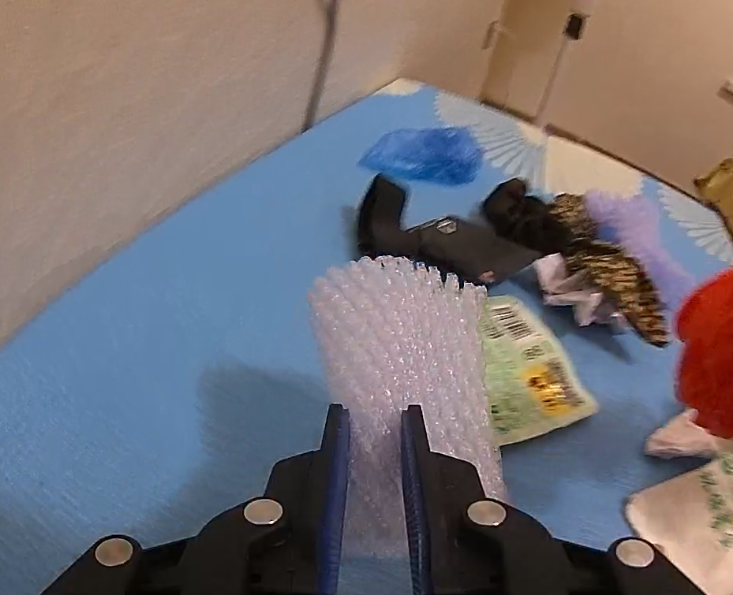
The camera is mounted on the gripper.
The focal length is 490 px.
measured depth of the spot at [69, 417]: 7 inches
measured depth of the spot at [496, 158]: 18 inches
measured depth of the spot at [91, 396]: 7 inches
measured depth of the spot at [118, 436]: 7 inches
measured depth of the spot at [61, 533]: 5 inches
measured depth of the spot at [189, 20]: 8 inches
